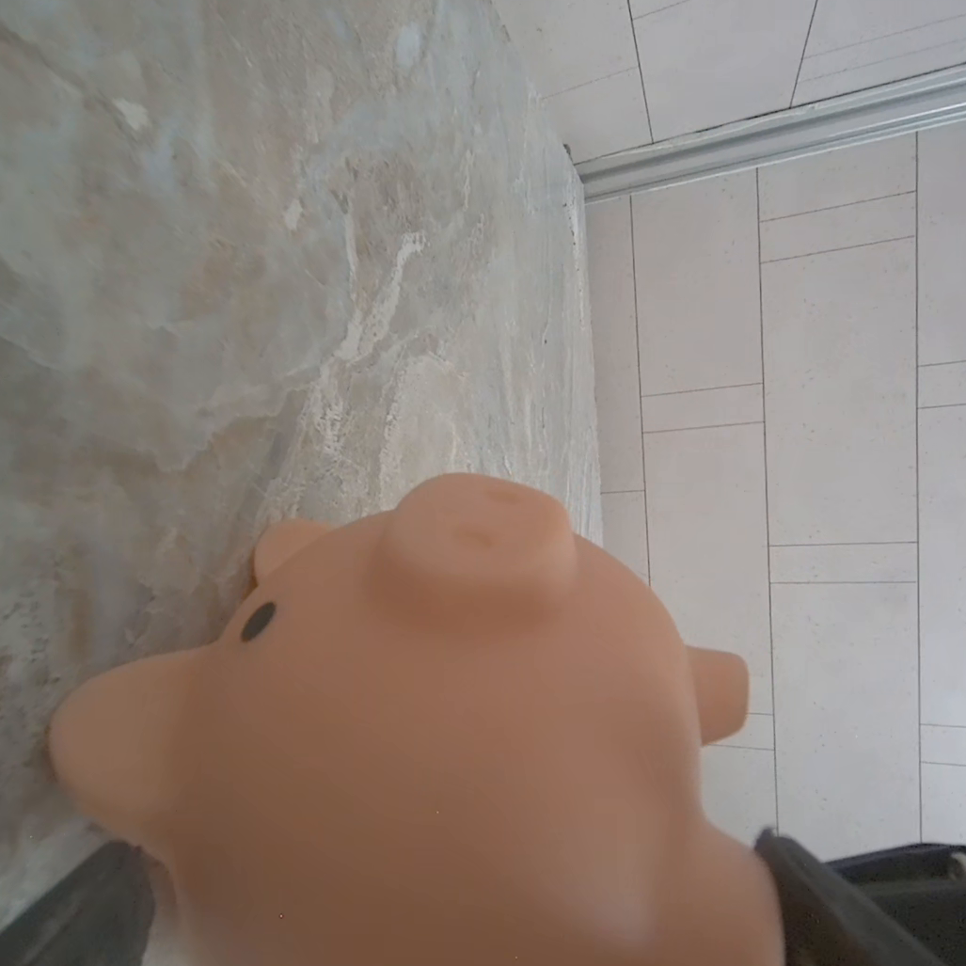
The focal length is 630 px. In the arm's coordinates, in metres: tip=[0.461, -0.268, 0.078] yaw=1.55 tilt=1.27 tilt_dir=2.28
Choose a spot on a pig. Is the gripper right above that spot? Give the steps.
Pig: at (451, 741)
Going straight down, the gripper lands at: (145, 823)
Gap right in the image ≈ -0.022 m (as if seen from straight overhead; perspective puts the point's pixel right of the landing spot)
Gap up in the image ≈ 0.020 m
Image right, in the arm's axes = (cos(yaw), sin(yaw)) = (cos(1.55), sin(1.55)) = (0.021, 1.000)
Image up, in the arm's axes = (-sin(yaw), cos(yaw)) = (-1.000, 0.021)
Move = gap right × image right + gap up × image up = -0.022 × (0.021, 1.000) + 0.020 × (-1.000, 0.021) = (-0.020, -0.022) m
Goal = tip + move = (0.461, -0.268) + (-0.020, -0.022) = (0.441, -0.290) m
Length of the move = √((-0.020)² + (-0.022)²) = 0.030 m
Lined up (within 0.02 m)? 0.030 ≥ 0.02, so no
